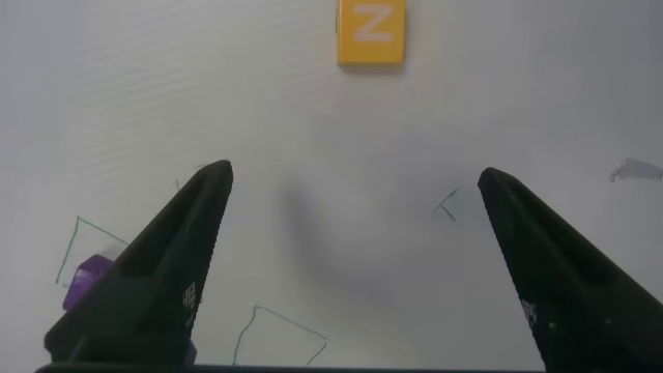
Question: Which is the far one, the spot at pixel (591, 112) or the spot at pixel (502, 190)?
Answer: The spot at pixel (591, 112).

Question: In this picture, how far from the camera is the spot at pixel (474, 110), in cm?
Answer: 17.4 centimeters.

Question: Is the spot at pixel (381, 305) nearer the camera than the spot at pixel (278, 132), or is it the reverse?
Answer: The spot at pixel (278, 132).

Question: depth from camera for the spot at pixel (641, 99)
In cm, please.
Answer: 17.5 centimeters.

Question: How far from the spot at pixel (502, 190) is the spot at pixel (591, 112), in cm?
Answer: 11.3 centimeters.

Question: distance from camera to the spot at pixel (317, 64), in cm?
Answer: 16.5 centimeters.

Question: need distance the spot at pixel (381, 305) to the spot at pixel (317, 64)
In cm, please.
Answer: 14.2 centimeters.

